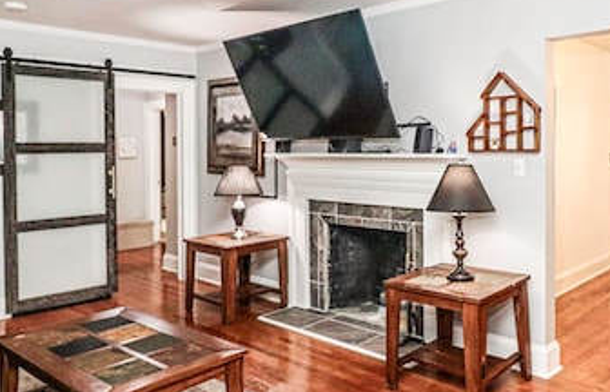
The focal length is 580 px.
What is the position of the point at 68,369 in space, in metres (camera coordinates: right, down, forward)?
(-0.95, 0.71, 2.57)

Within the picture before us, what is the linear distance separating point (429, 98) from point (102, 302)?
3412 millimetres

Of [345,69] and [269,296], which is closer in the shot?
[345,69]

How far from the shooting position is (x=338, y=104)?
152 inches

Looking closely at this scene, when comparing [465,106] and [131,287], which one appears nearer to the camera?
[465,106]

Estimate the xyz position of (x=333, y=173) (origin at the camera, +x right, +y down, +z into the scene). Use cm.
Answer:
(23, -18, 439)

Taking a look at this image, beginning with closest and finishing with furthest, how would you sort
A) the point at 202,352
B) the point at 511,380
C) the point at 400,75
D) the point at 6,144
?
the point at 202,352 → the point at 511,380 → the point at 400,75 → the point at 6,144

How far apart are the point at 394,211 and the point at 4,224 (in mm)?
3124

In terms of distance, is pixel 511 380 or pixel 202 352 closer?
pixel 202 352

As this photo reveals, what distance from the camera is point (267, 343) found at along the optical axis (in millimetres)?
4040

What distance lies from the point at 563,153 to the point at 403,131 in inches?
78.0

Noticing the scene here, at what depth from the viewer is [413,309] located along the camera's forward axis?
400 cm

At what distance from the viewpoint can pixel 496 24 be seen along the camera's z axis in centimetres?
335

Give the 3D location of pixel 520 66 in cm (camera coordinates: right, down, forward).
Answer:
(128, -77, 325)

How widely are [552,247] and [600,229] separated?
2.98 metres

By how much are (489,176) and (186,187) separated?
3422 mm

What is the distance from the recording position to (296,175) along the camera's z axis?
4718 millimetres

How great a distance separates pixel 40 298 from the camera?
517 cm

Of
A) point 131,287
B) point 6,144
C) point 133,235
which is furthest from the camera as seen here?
point 133,235

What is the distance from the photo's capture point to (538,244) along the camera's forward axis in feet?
10.6

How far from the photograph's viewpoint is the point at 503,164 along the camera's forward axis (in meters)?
3.38

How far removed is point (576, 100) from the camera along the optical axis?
5.16 meters

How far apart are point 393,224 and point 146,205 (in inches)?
191
